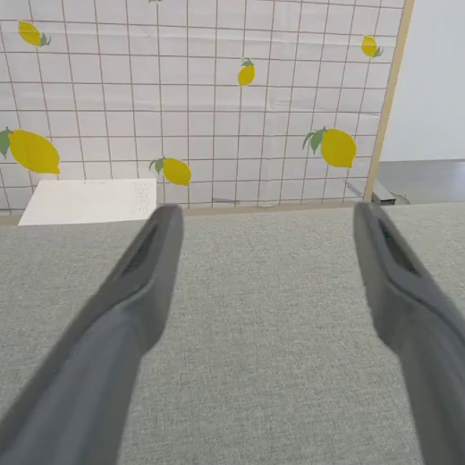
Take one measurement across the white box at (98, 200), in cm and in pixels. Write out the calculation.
Actual size ≈ 22.2 cm
Endpoints: (29, 202), (157, 199)
Size in pixels = √((157 − 29)² + (202 − 199)²) = 128 px
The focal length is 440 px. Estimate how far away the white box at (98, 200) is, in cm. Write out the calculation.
Distance from the camera = focal length × actual size ÷ size in pixels = 440 × 22.2 ÷ 128 = 76.3 cm
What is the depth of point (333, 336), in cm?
25.0
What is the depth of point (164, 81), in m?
0.772
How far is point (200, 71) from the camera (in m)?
0.775
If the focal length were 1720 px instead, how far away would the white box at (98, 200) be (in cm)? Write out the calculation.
Distance from the camera = focal length × actual size ÷ size in pixels = 1720 × 22.2 ÷ 128 = 298.3 cm
